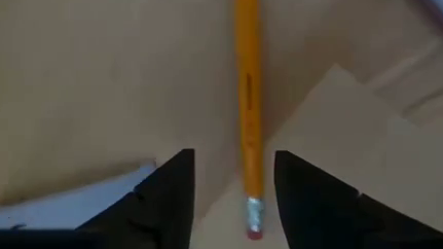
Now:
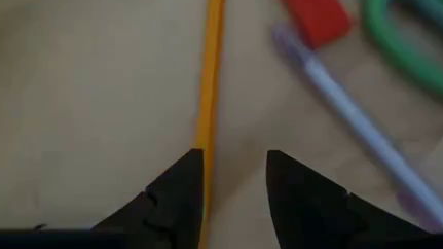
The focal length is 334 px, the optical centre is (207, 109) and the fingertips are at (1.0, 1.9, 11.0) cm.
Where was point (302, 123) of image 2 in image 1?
[375, 15]
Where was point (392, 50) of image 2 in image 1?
out of view
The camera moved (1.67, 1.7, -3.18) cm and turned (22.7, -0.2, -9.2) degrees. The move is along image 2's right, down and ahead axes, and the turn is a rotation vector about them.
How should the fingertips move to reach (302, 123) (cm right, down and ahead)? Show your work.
Same point in image 1: (375, 15)
Lens distortion: small
Without the rotation = (375, 15) rotated by (-22.7, 0.2, 9.2) degrees = (376, 177)
Parallax in x = 376 − 302 = 74 px
Pixels from centre = 376 − 207 = 169 px
Depth = (focal length × move right − pixels from centre × move ahead) ÷ parallax = (334 × 1.67 − 169 × (-3.18)) ÷ 74 = (557.78 − (-537.42)) ÷ 74 = 1095.2 ÷ 74 = 14.8 cm
Right of the camera = (x − centre x) × depth ÷ focal length = (302 − 207) × 14.8 ÷ 334 = 4.2 cm
Down from the camera = (y − centre y) × depth ÷ focal length = (123 − 109) × 14.8 ÷ 334 = 0.6 cm
From the fingertips = (right, down, depth) − fingertips = (4.2, 0.6, 14.8) − (1.0, 1.9, 11.0) = (3.2, -1.3, 3.8) cm
Between the fingers? no
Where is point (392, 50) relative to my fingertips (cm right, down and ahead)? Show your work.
Same point in image 1: out of view, so can't triangulate
Estimated depth ≈ 14.3 cm
Right of the camera = (x − centre x) × depth ÷ focal length = (392 − 207) × 14.3 ÷ 334 = 7.9 cm
Down from the camera = (y − centre y) × depth ÷ focal length = (50 − 109) × 14.3 ÷ 334 = -2.5 cm
From the fingertips = (right, down, depth) − fingertips = (7.9, -2.5, 14.3) − (1.0, 1.9, 11.0) = (6.9, -4.4, 3.3) cm
Between the fingers? no
